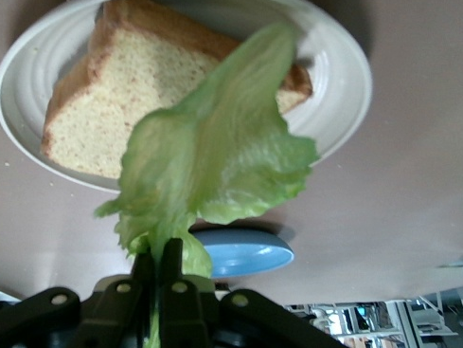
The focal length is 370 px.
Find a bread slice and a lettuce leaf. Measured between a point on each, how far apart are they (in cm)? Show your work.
Bread slice: at (150, 54), depth ≈ 15.3 cm
Lettuce leaf: at (217, 158), depth ≈ 14.5 cm
Offset in the image plane ≈ 5.1 cm
Depth offset = 15.3 - 14.5 = 0.8 cm
Distance = √(offset in the image plane² + depth offset²) = √(5.1² + 0.8²) = 5.2 cm
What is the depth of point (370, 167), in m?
0.321
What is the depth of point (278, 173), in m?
0.151
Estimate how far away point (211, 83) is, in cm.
13.7
